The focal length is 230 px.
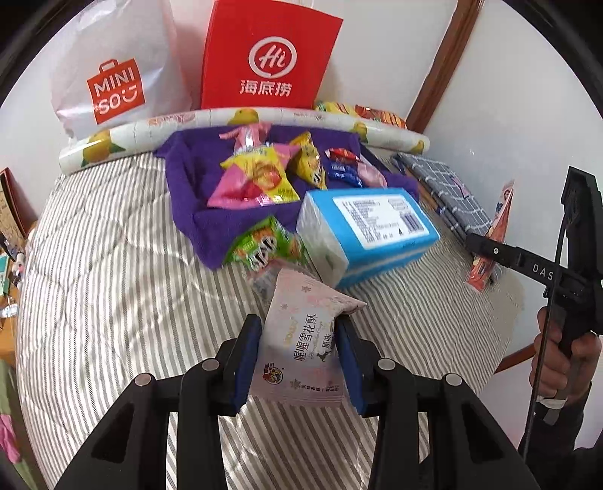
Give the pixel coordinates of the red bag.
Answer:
(267, 56)

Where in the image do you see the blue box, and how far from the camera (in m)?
(369,230), 0.211 m

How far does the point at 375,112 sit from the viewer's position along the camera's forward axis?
0.527m

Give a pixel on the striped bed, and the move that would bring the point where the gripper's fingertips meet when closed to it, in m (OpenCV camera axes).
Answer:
(105, 271), offset (-0.195, -0.025, 0.046)

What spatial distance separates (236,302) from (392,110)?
0.776 meters

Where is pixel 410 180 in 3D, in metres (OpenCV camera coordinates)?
(0.188, -0.136, 0.337)

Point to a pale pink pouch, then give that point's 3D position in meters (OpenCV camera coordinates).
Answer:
(305, 346), at (0.004, 0.039, 0.103)

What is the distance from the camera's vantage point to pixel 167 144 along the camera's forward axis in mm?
280

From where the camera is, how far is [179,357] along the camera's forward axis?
0.159 m

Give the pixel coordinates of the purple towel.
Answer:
(188, 203)

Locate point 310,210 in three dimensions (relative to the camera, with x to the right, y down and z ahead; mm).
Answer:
(13, -51, 225)

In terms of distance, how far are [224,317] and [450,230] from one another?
0.421m

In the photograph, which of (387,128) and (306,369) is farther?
(387,128)

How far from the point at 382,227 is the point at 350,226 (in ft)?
0.129

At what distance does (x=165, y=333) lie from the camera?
0.166m

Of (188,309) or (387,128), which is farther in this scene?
(387,128)

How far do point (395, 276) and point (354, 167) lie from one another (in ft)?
0.624

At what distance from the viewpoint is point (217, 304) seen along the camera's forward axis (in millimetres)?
196

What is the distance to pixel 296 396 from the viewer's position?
100 millimetres

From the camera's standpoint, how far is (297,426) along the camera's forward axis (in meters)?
0.151

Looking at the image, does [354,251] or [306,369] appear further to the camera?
[354,251]

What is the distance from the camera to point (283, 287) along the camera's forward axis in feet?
0.422
